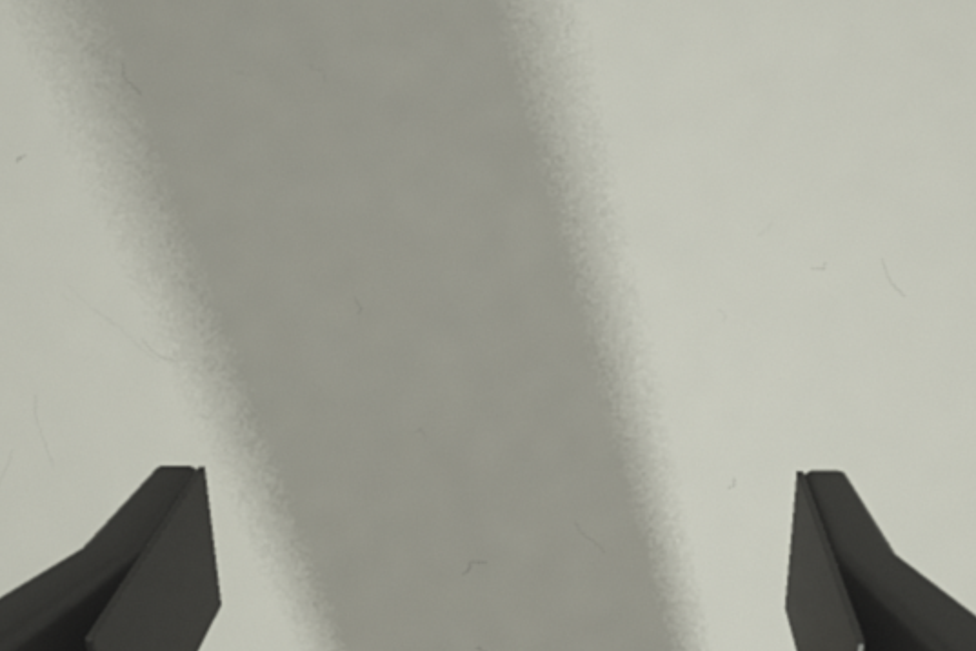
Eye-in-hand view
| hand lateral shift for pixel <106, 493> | left 0.096 meters |
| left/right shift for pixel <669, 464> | right 0.029 meters |
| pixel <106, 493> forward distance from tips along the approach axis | 0.086 meters |
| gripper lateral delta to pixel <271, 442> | left 0.059 meters |
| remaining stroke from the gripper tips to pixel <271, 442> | 0.087 meters |
